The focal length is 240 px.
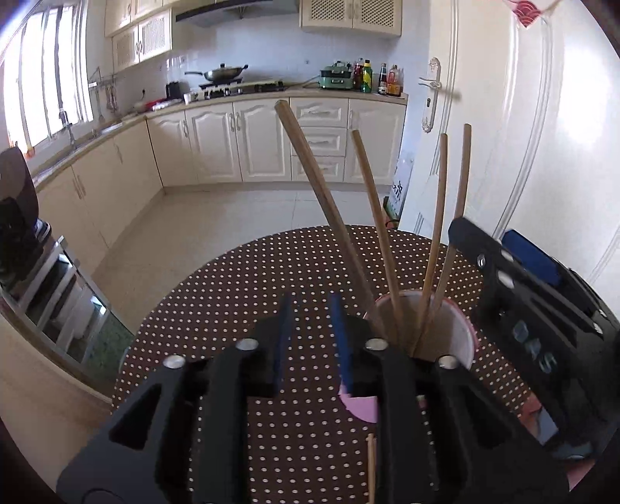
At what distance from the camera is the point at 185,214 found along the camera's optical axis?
1.602 meters

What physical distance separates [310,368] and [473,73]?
0.678 m

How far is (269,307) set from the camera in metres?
0.267

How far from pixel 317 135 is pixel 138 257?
4.825 feet

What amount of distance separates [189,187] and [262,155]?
0.727m

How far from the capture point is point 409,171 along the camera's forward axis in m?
1.085

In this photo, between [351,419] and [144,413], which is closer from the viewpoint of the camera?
[144,413]

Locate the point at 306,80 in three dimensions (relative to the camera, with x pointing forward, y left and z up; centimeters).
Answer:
(169.7, 4.6, 134.6)

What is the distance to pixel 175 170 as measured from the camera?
1.717 meters

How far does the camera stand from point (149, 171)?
62.35 inches

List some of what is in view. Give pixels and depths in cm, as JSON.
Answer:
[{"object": "kitchen cabinets", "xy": [240, 143], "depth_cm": 159.9}, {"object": "round table", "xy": [240, 294], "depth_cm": 28.0}]

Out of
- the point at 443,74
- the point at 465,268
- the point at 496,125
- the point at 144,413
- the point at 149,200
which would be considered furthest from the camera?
the point at 149,200

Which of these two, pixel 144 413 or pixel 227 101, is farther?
pixel 227 101

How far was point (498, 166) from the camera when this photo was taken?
0.383 meters

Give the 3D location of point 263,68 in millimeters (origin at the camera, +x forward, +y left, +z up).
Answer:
(1608, 409, 1440)

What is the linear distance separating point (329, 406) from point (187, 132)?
1.902m

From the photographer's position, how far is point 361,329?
0.303 feet

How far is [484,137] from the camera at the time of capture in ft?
1.340
